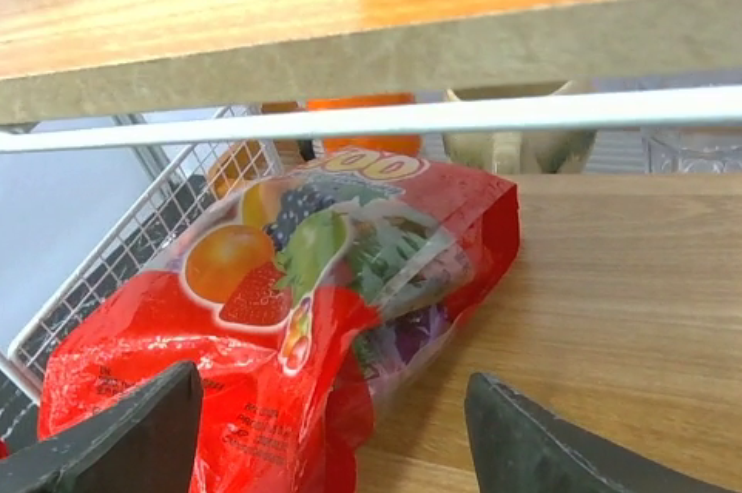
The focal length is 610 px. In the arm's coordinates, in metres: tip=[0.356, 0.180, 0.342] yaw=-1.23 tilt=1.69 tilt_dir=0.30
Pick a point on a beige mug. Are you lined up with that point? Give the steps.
Beige mug: pixel (559, 151)
Spot straight below the gripper: (326, 384)
Error right in the image ≈ 0.118 m
Error up in the image ≈ 0.244 m
Image right, in the arm's axes = (cos(yaw), sin(yaw)) = (cos(-1.23), sin(-1.23)) = (0.334, -0.942)
Image up, in the arm's axes = (-sin(yaw), cos(yaw)) = (0.942, 0.334)
Move = error right × image right + error up × image up = 0.118 × (0.334, -0.942) + 0.244 × (0.942, 0.334) = (0.269, -0.030) m
Target = tip + move = (0.356, 0.180) + (0.269, -0.030) = (0.625, 0.150) m
Distance to move = √(0.269² + (-0.030)²) = 0.271 m
Lined up (within 0.02 m)? 0.271 ≥ 0.02, so no
